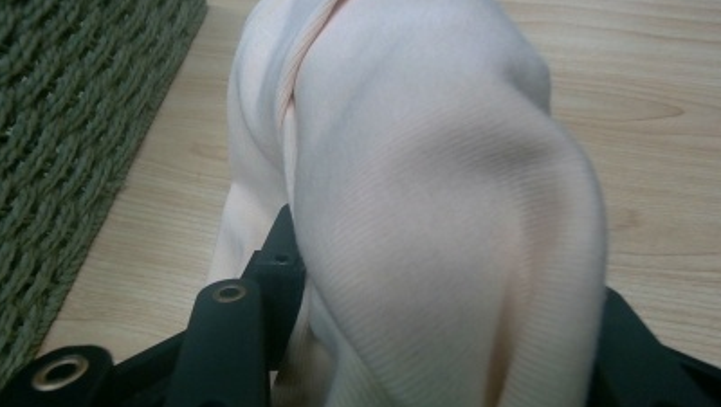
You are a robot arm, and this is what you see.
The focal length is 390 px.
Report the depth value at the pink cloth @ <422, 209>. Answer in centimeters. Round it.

The pink cloth @ <422, 209> is at a depth of 6 cm.

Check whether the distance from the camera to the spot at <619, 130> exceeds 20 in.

no

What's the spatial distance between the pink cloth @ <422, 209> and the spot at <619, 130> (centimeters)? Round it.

The segment joining the pink cloth @ <422, 209> and the spot at <619, 130> has a length of 18 cm.

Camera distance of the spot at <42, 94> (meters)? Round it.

Looking through the camera, the spot at <42, 94> is about 0.15 m away.

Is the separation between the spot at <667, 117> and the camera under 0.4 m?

yes

